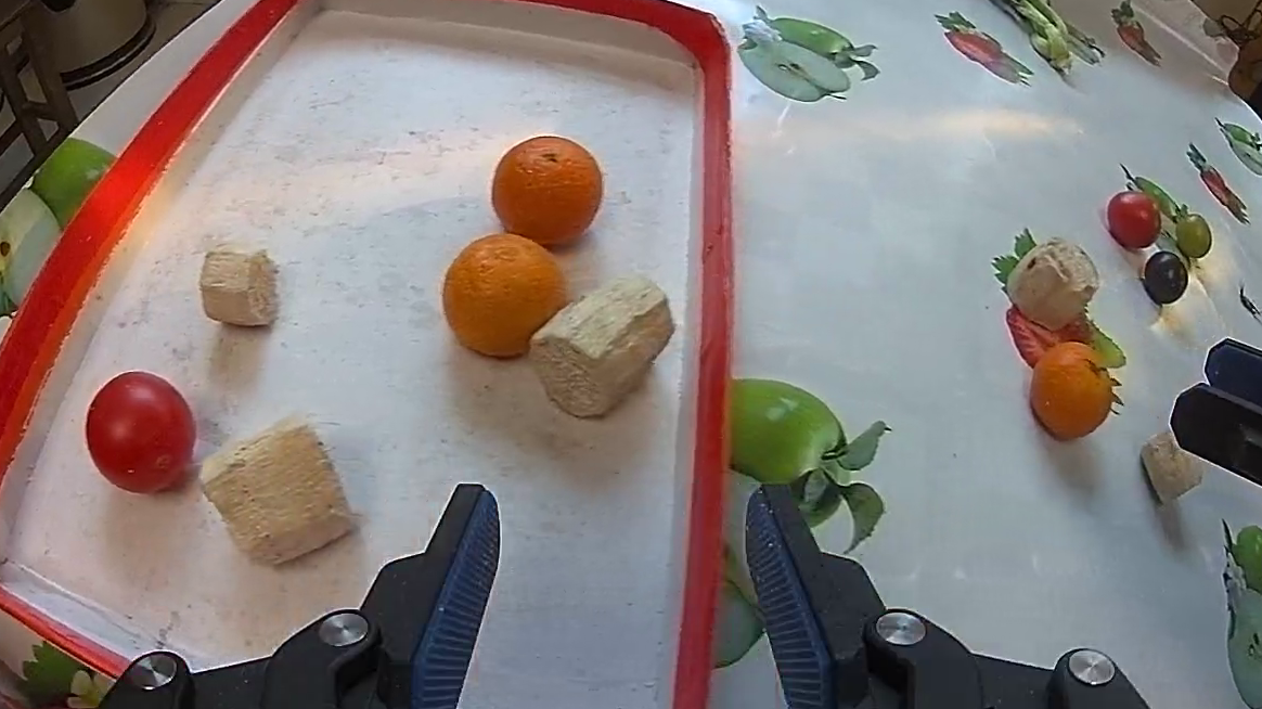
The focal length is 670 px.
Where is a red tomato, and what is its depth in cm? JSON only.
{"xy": [139, 417], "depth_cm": 13.5}
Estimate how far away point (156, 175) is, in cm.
19.4
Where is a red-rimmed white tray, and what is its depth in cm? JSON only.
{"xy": [343, 128], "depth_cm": 23.8}
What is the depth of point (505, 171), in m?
0.202
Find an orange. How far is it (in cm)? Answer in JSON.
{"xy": [505, 289], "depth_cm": 17.6}
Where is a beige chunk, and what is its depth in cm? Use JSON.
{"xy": [277, 495], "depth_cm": 13.4}
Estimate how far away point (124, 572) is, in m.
0.134
